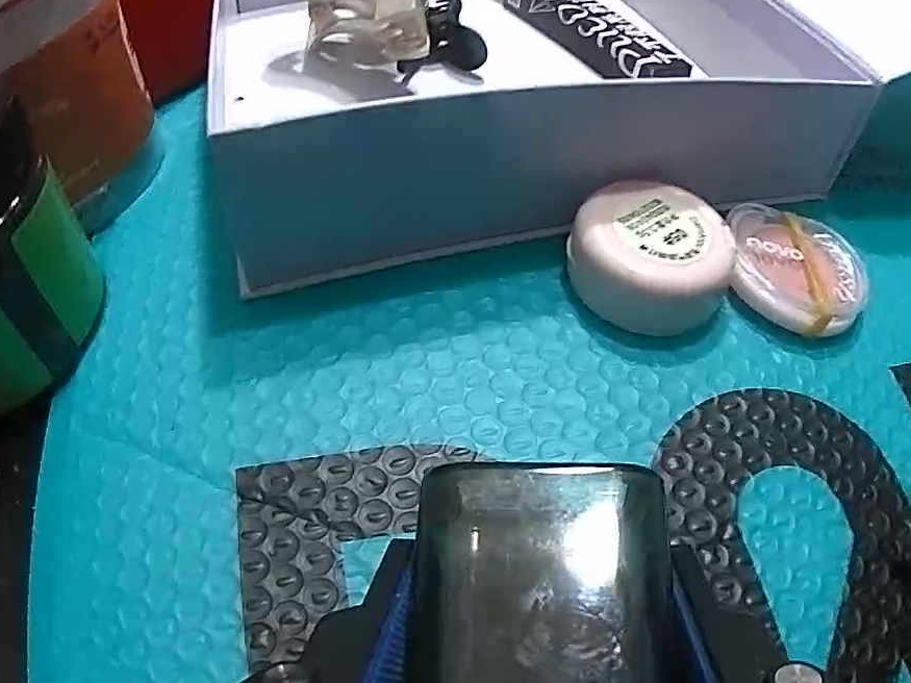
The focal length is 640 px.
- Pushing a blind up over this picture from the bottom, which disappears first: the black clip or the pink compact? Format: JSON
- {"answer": "the pink compact"}
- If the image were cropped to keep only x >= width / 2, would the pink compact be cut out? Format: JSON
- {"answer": "no"}
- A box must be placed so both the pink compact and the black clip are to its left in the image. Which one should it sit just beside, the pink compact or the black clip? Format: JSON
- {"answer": "the pink compact"}
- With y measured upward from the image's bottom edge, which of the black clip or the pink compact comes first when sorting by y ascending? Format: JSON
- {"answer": "the pink compact"}
